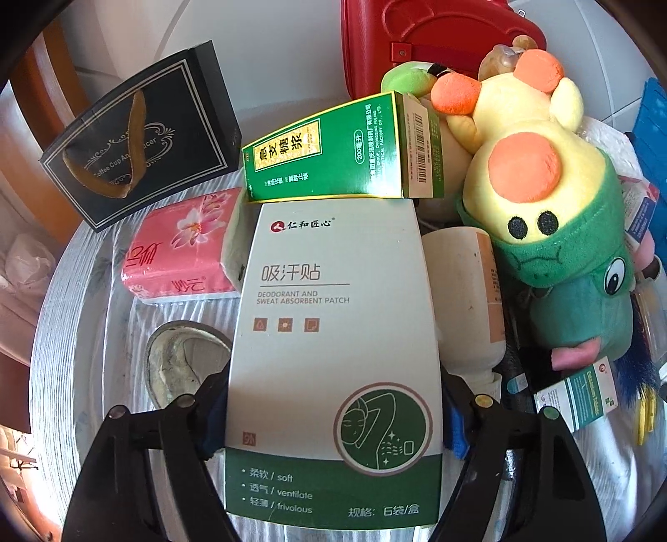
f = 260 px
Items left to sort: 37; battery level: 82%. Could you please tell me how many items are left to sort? There are 37 items left to sort.
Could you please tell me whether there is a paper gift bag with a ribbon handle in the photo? Yes, there is a dark gift bag with a golden-brown ribbon handle.
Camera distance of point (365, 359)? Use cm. roughly 8.3 cm
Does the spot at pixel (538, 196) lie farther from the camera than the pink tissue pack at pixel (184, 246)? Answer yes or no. no
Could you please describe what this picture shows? A black two-fingered gripper is around a white and green box of sweat absorbent patches, with a dark gift bag, a pink pack, a green carton, a white bottle, plush toys and a red case on or around a cluttered table.
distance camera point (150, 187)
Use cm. roughly 26.9 cm
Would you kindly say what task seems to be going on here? The gripper seems to be picking up or holding a white and green box of sweat absorbent patches above a cluttered table.
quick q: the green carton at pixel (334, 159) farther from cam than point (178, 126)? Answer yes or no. no
